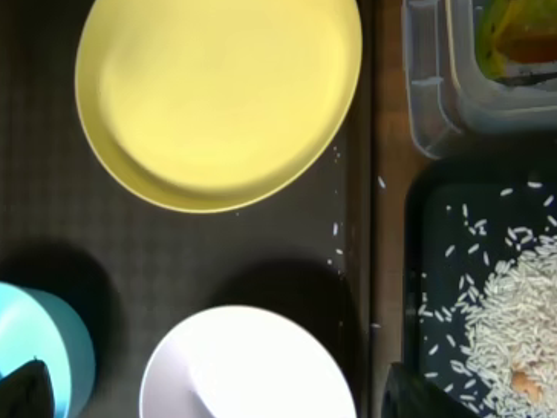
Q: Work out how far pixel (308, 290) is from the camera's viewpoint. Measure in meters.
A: ~0.300m.
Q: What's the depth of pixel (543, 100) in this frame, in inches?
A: ~8.9in.
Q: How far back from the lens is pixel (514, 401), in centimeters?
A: ~27.2cm.
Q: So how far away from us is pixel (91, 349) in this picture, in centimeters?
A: ~32.3cm.
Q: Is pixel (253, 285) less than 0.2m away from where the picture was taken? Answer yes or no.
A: No.
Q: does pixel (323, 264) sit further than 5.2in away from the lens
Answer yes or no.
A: Yes.
